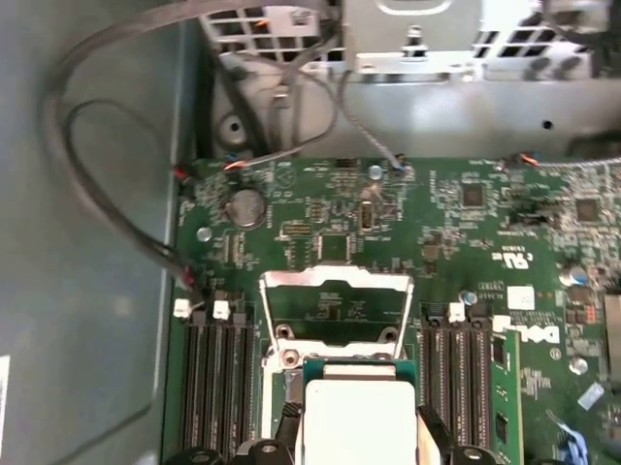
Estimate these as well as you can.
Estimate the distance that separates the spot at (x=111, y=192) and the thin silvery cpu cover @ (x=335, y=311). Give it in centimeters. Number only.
12.0

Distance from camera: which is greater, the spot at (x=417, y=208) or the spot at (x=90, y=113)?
spot at (x=417, y=208)

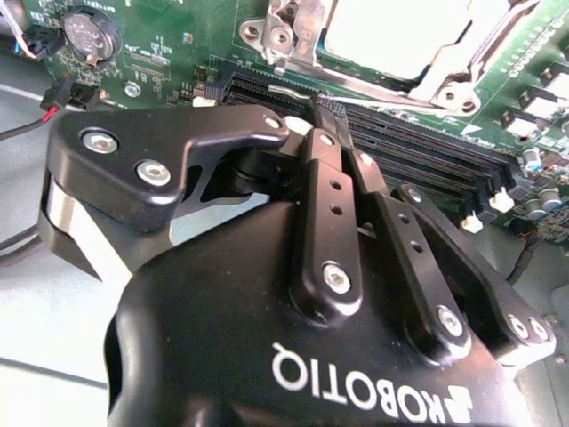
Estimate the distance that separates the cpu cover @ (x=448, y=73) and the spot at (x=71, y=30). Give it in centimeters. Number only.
15.2

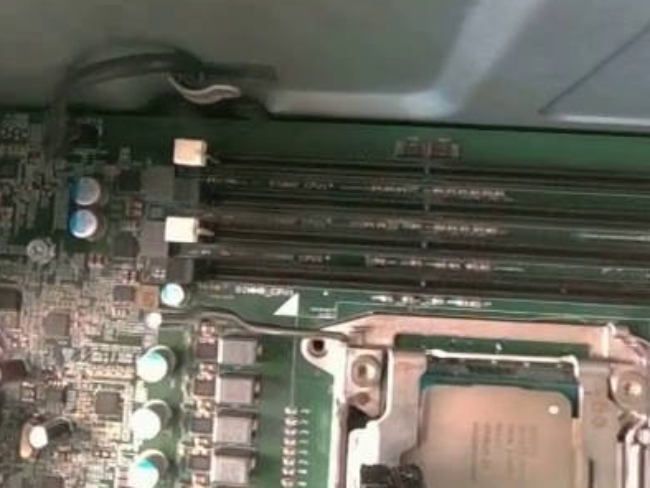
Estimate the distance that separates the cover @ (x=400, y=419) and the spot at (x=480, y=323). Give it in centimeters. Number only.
3.4

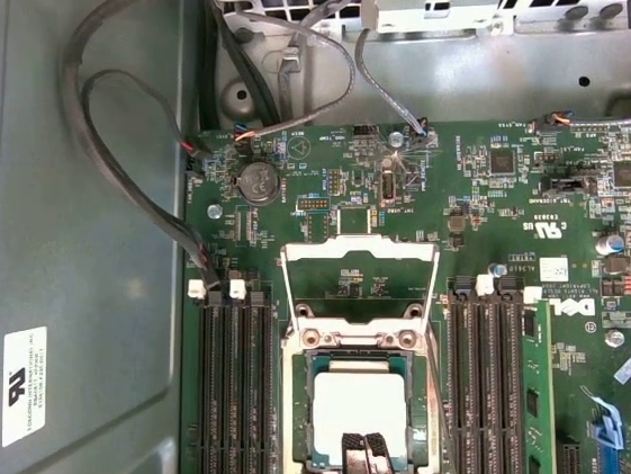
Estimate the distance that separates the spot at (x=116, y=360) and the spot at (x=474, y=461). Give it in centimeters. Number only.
16.6

